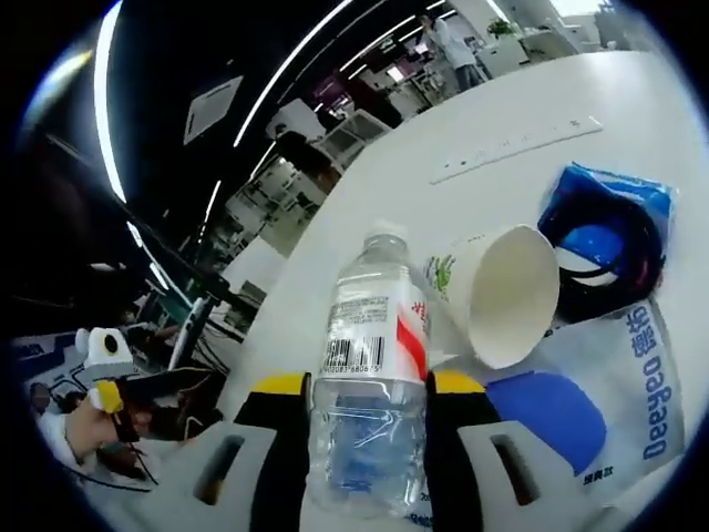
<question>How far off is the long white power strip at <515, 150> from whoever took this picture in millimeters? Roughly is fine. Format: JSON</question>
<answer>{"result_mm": 243}</answer>
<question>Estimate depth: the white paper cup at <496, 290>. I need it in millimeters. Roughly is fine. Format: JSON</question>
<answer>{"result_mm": 100}</answer>
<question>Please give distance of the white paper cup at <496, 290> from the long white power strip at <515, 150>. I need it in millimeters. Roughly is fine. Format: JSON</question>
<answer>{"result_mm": 268}</answer>
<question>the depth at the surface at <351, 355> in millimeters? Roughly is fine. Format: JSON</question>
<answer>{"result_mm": 89}</answer>
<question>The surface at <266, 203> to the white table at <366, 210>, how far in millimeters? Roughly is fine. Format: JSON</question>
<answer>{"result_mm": 5052}</answer>
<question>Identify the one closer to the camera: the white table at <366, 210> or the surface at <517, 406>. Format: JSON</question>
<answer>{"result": "surface at <517, 406>"}</answer>
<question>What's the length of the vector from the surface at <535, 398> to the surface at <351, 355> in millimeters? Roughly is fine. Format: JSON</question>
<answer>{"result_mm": 108}</answer>
